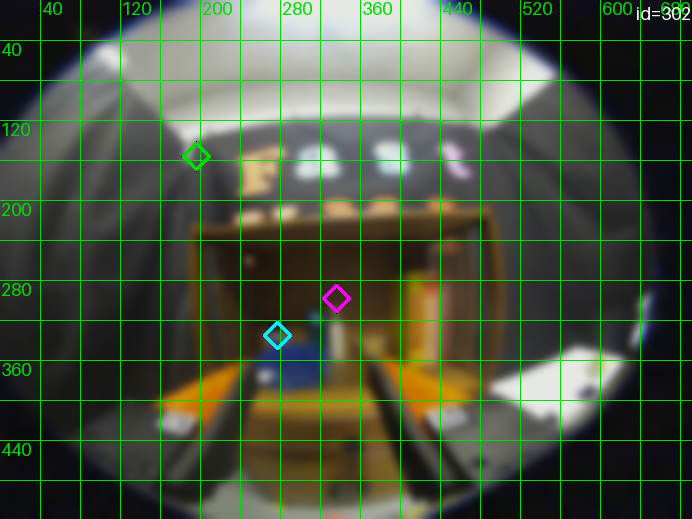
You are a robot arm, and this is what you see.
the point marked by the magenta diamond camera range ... 28.0 in
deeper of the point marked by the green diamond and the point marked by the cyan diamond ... the point marked by the green diamond
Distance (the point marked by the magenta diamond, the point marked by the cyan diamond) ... 8.8 in
